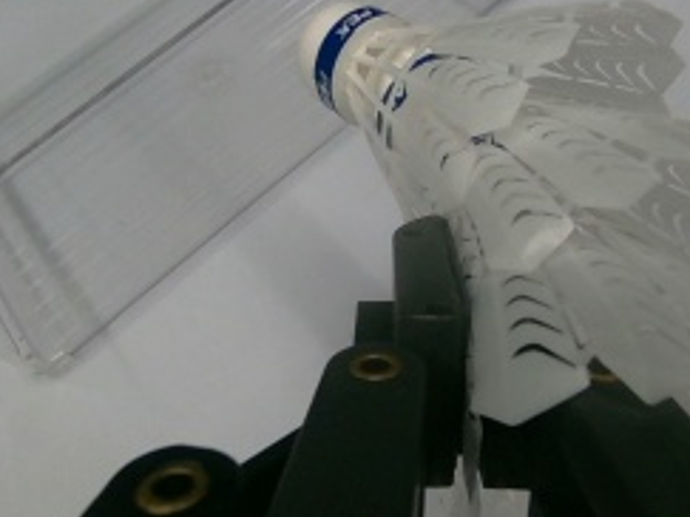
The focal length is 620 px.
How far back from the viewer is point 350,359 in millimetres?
75

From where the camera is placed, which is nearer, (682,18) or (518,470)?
(518,470)

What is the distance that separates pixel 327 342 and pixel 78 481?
91 millimetres

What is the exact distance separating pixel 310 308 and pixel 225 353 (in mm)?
32

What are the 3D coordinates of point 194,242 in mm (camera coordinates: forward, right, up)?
(239, -56, 6)

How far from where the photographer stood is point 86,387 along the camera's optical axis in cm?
22.2

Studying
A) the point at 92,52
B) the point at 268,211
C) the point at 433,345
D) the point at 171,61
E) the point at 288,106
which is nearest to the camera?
the point at 433,345

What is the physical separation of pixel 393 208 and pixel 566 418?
16.0cm

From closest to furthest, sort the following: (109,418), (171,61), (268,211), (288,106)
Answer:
(109,418) < (268,211) < (288,106) < (171,61)

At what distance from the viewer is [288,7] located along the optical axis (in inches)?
11.46

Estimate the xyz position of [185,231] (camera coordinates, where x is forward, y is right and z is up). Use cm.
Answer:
(24.3, -6.0, 1.0)

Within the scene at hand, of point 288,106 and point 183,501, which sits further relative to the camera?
point 288,106

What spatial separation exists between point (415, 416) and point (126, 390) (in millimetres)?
175

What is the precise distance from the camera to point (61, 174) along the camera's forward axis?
0.28m

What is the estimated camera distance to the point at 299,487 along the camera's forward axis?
0.06 meters

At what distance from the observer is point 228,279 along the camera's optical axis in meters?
0.23

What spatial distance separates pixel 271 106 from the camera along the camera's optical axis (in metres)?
0.26

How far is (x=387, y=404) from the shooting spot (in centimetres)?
6.6

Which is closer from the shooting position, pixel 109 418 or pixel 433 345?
pixel 433 345

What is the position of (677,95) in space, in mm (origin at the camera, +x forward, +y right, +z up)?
(211, 119, 59)

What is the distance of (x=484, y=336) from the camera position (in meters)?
0.08

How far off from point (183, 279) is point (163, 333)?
0.02m
